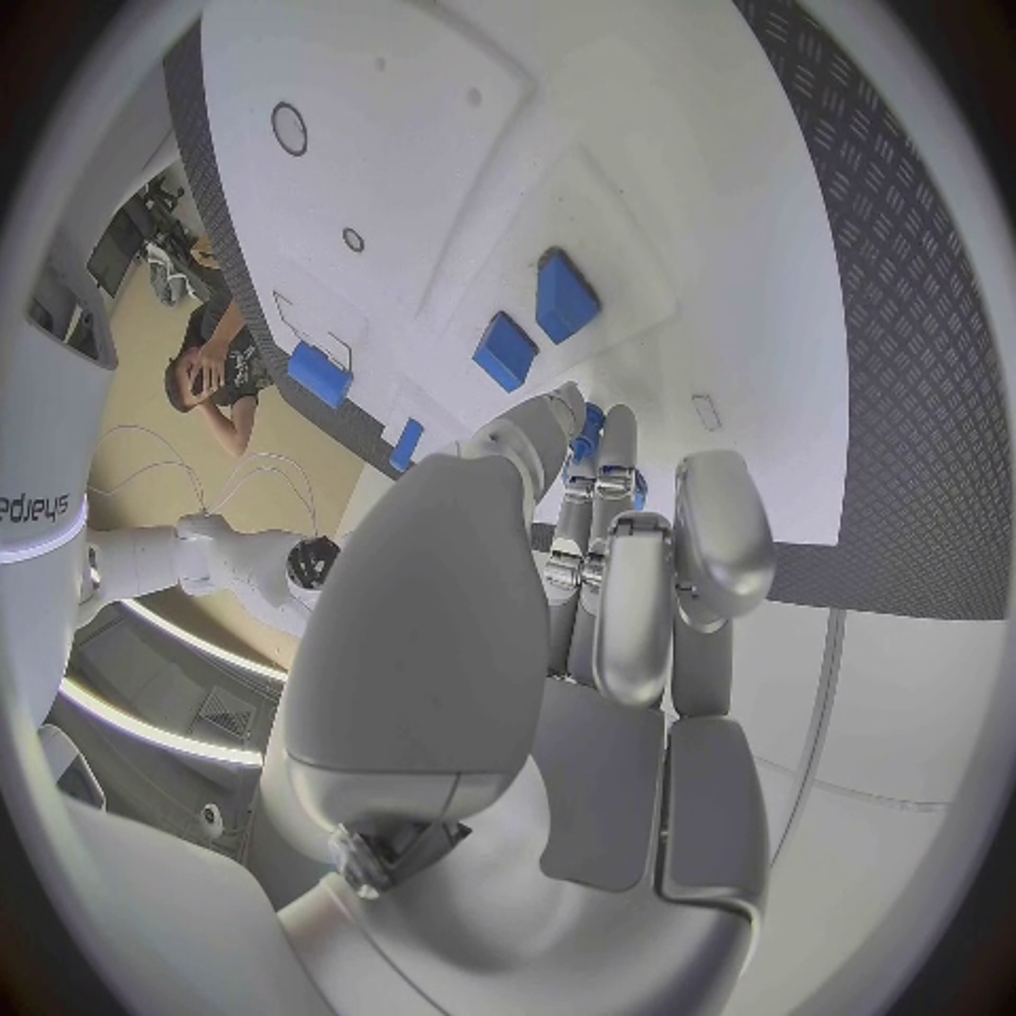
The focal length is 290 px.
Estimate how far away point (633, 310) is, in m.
0.082
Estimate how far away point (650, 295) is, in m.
0.076
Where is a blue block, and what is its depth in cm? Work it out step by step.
Position in the image: (566, 301)
Opposite edges: (538, 269), (581, 327)
Apparent size = √((581 - 538)² + (327 - 269)²) = 72 px
Real size ≈ 2.1 cm
Distance = focal length × real size / apparent size = 290 × 2.1 / 72 = 8.5 cm
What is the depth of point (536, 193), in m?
0.064
